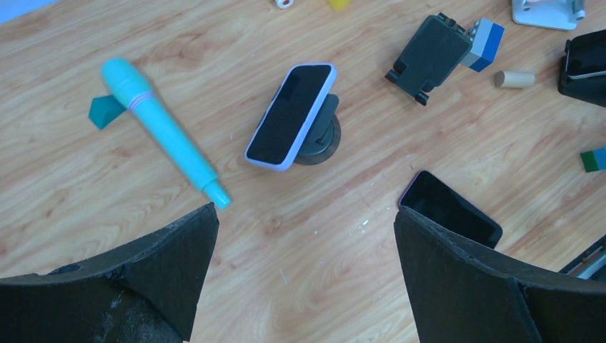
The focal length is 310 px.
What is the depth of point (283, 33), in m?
0.459
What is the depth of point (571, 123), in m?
0.484
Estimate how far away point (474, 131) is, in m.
0.465
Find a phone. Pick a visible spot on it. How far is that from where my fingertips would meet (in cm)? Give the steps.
Where the fingertips would meet: at (305, 210), depth ≈ 14.9 cm
Phone: at (430, 196), depth ≈ 43.3 cm
Ahead = object depth - fingertip depth = 43.3 - 14.9 = 28.4 cm
Right of the fingertips ≈ 17.3 cm
Down from the fingertips ≈ 1.4 cm
Distance = sqrt(ahead^2 + right^2 + down^2) = sqrt(28.4^2 + 17.3^2 + 1.4^2) = 33.3 cm
